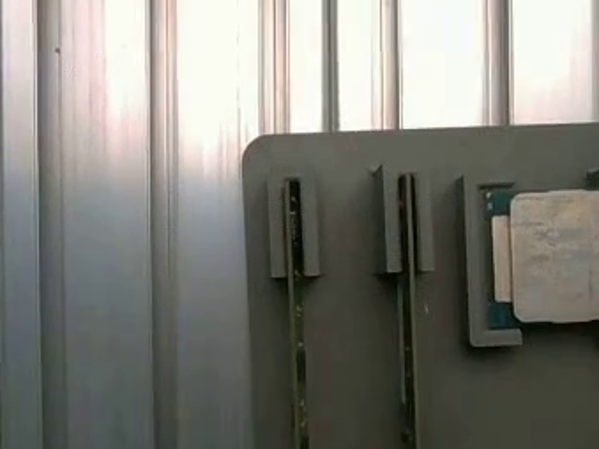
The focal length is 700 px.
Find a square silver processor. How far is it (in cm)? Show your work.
Location: (573, 237)
Edges: (566, 191), (566, 322)
Size in the image = 322 - 191 = 131 px
Actual size: about 4.3 cm
Depth = focal length * actual size / size in the image = 700 * 4.3 / 131 = 23.0 cm
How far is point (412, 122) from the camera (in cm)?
24.7
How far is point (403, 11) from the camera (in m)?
0.25
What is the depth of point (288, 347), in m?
0.24
